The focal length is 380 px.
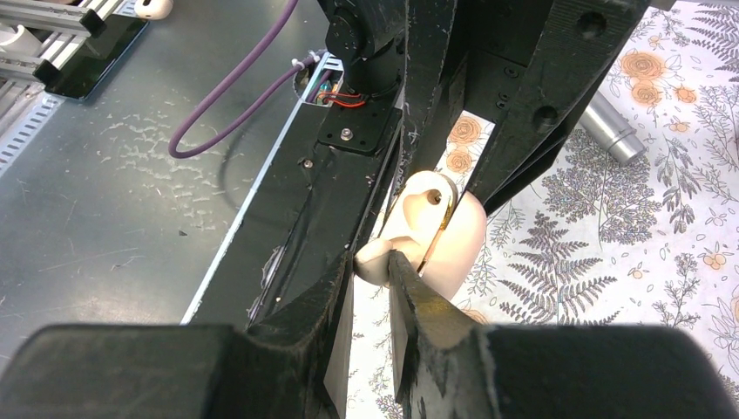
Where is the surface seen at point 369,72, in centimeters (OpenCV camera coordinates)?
(-0.4, -15.2, 40.6)

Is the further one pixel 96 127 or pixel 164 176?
pixel 96 127

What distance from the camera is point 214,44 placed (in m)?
0.53

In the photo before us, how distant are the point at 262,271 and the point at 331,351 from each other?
320 mm

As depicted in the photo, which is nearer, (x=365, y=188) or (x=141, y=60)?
(x=365, y=188)

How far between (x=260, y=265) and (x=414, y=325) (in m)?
0.32

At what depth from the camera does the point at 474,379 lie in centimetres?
3.3

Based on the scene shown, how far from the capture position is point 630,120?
39.8 cm

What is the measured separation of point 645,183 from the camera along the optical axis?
36.6 centimetres

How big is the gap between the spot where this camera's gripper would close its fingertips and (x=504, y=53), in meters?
0.10

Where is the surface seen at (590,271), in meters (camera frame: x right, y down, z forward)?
(0.196, 0.052, 0.338)

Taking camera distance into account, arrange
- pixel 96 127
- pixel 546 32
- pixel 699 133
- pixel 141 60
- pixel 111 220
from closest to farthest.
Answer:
pixel 546 32, pixel 699 133, pixel 111 220, pixel 96 127, pixel 141 60

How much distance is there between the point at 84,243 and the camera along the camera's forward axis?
0.41 metres

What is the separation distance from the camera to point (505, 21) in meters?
0.14

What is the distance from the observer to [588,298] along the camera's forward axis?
32.8 centimetres

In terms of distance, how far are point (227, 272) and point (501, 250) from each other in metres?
0.27

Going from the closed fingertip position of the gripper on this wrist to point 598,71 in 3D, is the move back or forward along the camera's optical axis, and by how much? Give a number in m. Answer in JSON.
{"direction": "back", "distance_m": 0.037}

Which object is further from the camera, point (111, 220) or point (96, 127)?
point (96, 127)

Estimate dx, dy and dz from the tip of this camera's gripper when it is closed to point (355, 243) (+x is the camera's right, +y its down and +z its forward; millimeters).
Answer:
(-17, 11, 228)

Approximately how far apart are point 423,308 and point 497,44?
0.376ft

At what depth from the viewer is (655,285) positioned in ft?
1.07

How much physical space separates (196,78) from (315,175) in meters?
0.24

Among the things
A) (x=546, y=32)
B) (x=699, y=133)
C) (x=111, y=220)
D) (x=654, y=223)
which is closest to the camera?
(x=546, y=32)

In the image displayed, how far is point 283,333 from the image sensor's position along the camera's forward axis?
72 mm

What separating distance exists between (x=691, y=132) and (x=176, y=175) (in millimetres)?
562

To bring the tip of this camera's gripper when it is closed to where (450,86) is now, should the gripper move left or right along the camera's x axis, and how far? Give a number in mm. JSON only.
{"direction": "right", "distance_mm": 33}

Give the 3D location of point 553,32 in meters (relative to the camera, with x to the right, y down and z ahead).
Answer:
(0.054, -0.054, 0.112)
